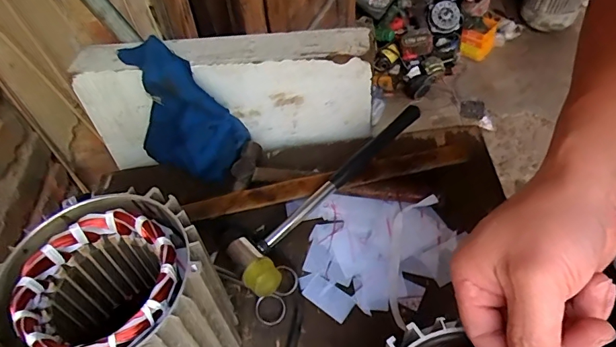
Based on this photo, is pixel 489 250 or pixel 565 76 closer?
pixel 489 250

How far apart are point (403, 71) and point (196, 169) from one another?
1078 mm

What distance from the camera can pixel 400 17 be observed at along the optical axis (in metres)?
1.414

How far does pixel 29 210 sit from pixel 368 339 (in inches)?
18.83

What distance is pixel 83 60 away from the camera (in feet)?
1.550

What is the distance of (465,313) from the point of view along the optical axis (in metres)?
0.256

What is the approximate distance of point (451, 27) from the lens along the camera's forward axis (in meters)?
1.388

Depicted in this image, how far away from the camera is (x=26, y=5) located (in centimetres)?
47.4

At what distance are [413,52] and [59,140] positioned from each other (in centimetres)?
109.4

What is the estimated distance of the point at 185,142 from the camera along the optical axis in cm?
50.7

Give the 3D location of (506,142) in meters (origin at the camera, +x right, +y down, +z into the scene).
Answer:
(0.607, -0.096, 1.347)

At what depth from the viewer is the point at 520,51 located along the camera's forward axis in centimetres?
147.5

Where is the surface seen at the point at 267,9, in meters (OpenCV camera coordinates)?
(-0.071, -0.289, 0.774)

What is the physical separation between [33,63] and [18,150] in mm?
114

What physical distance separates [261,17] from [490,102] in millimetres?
989

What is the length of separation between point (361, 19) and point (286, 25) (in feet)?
1.920

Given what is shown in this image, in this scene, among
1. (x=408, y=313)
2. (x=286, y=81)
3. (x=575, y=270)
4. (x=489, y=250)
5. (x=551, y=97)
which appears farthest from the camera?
(x=551, y=97)

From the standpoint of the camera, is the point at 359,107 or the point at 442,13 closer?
the point at 359,107

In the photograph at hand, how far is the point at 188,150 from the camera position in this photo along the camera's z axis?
0.509 m

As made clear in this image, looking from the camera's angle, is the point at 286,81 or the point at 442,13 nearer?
the point at 286,81

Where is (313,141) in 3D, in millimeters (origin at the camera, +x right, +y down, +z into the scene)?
(7, -41, 569)

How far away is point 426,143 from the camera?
52.1 cm

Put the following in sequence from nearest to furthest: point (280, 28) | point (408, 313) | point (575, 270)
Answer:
point (575, 270) → point (408, 313) → point (280, 28)
